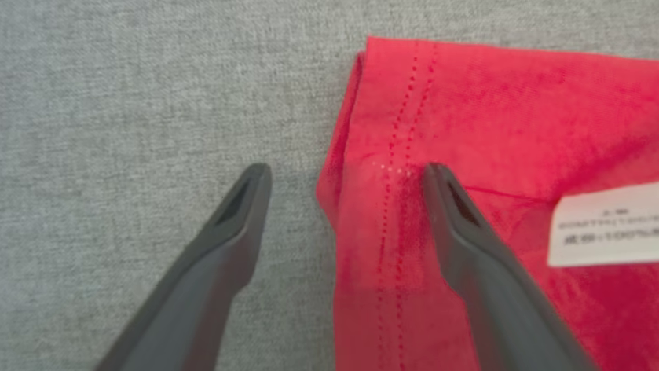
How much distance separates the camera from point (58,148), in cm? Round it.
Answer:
approx. 11 cm
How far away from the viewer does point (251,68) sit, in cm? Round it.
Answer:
approx. 11 cm
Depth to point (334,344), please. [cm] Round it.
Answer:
approx. 12 cm
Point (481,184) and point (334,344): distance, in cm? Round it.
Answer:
approx. 6 cm
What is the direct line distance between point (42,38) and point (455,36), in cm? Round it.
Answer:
approx. 12 cm
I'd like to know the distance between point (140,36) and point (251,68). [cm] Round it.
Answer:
approx. 3 cm
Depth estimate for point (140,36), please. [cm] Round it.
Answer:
approx. 11 cm
